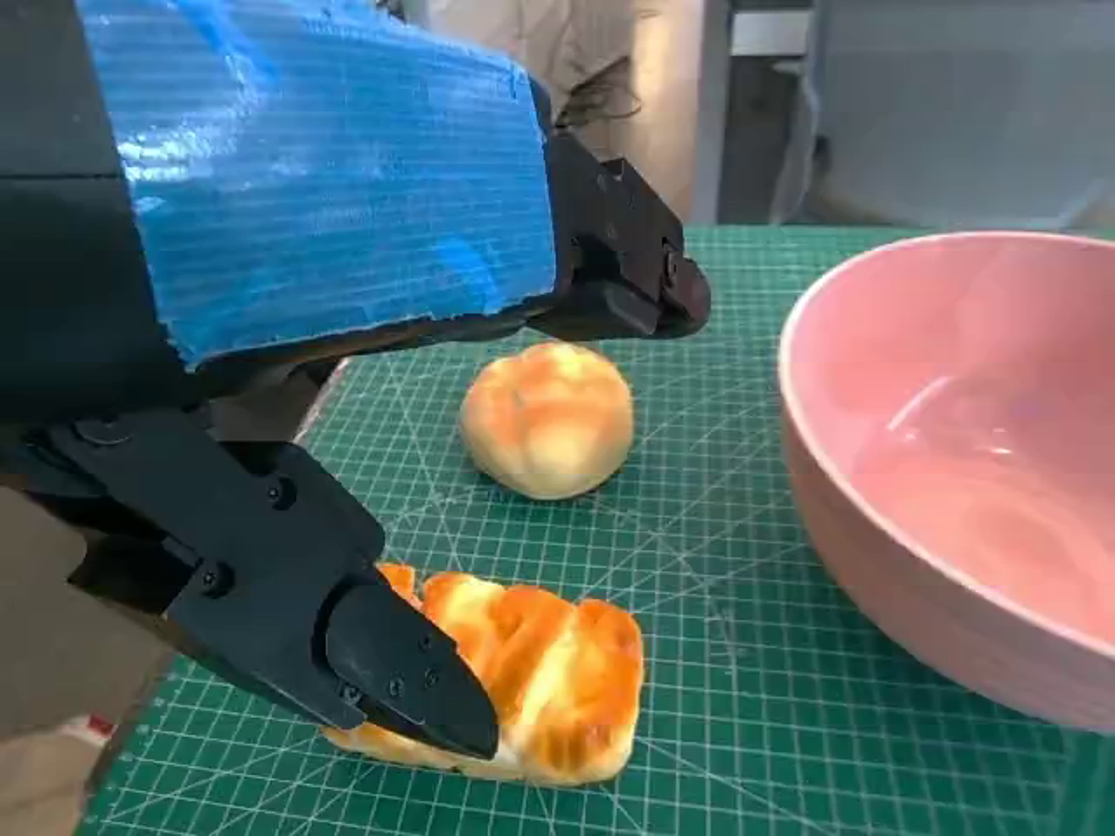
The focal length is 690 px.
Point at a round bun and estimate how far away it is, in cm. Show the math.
Position in the image: (544, 420)
Endpoints: (460, 420), (633, 420)
Span in pixels = 633 - 460 = 173 px
Actual span: about 7.8 cm
Depth = focal length * actual span / span in pixels = 690 * 7.8 / 173 = 31.1 cm
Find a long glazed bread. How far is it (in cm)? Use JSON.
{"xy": [525, 669], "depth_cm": 20.8}
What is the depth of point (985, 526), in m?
0.275
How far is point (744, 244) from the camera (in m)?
0.470
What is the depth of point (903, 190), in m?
0.991
